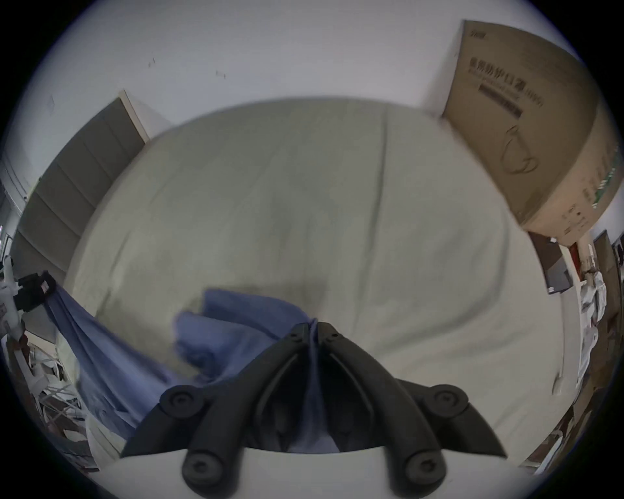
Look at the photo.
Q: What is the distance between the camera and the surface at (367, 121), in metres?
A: 0.422 metres.
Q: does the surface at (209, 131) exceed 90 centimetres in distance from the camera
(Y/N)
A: N.
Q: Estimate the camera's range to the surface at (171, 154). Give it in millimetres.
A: 435 millimetres.
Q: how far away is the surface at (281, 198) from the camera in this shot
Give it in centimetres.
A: 28.7 centimetres.
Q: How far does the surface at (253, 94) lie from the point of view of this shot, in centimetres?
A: 55.4 centimetres.
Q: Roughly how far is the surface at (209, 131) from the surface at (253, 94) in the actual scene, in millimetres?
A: 275 millimetres.
